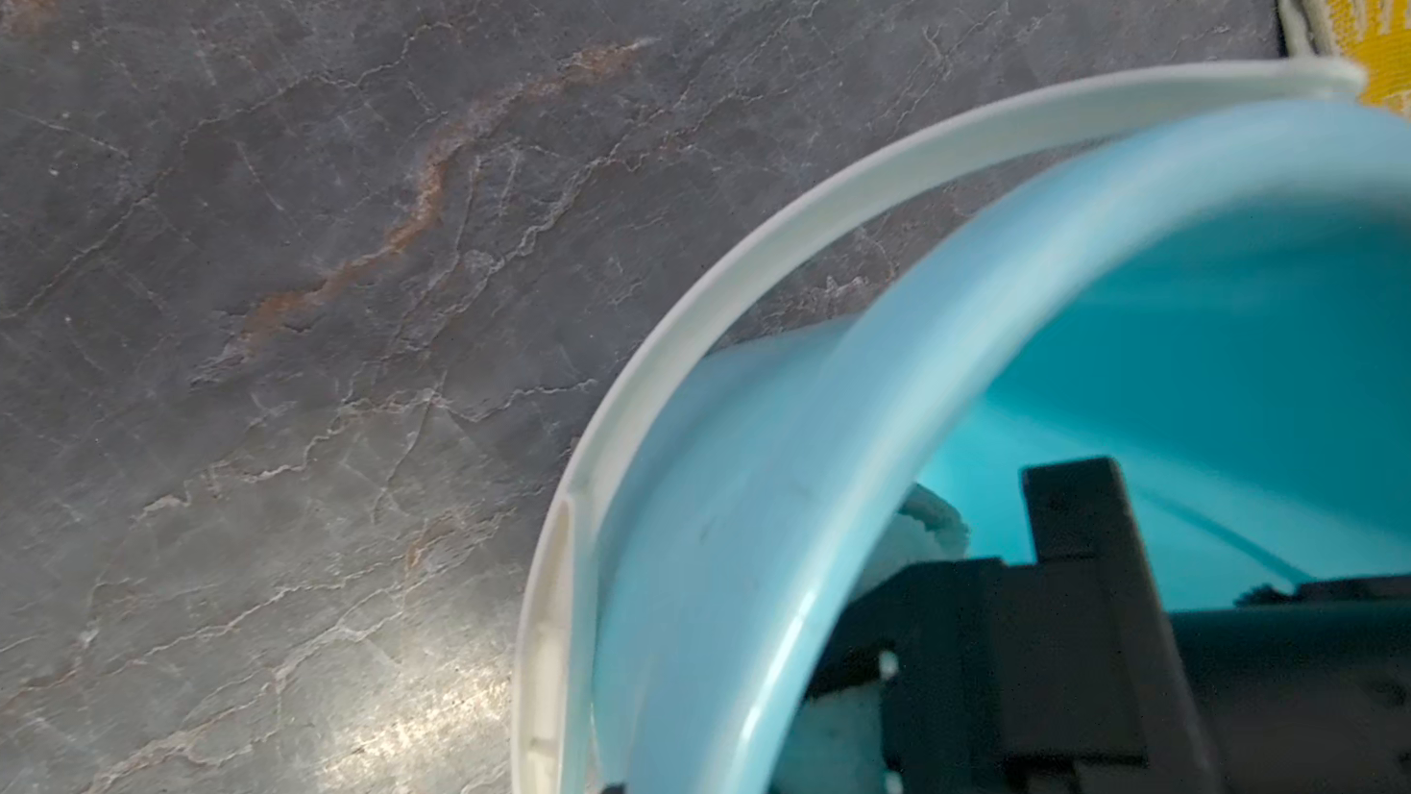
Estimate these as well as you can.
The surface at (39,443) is 0 centimetres above the table.
